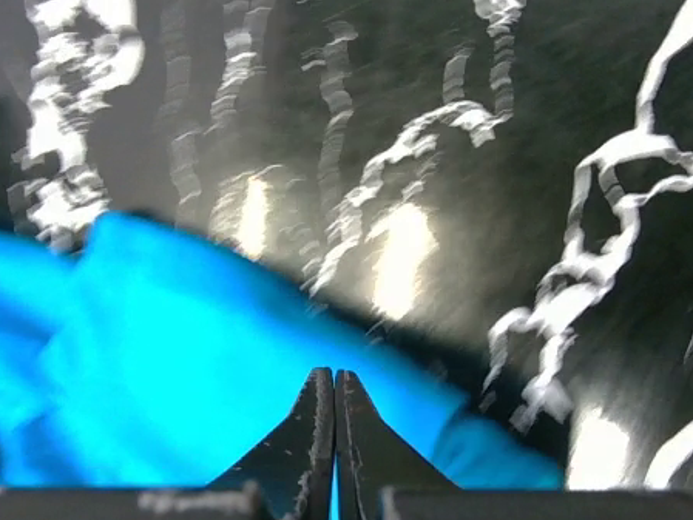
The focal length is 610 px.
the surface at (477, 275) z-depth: 18.1 cm
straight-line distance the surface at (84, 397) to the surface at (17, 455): 7.0 cm
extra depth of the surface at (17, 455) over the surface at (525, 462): 11.9 cm
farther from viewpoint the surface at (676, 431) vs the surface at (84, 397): the surface at (84, 397)
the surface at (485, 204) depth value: 17.7 cm
